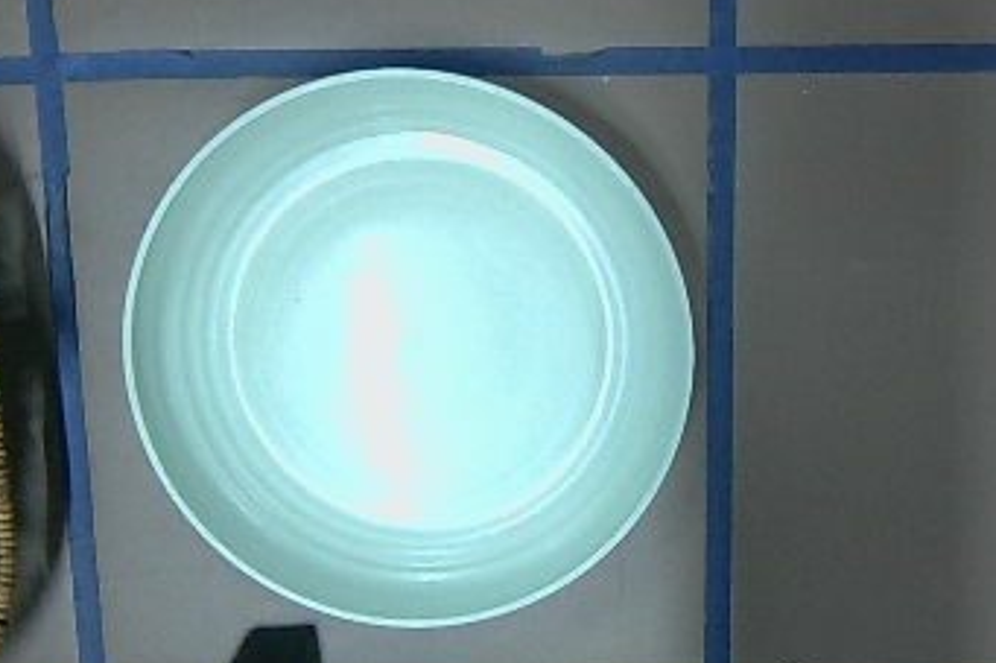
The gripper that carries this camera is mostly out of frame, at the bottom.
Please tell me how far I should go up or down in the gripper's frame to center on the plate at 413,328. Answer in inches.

It's 1.3 in down.

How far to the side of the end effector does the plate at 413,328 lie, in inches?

It's 3.9 in left.

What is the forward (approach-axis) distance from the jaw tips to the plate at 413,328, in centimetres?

Still 33.3 cm.

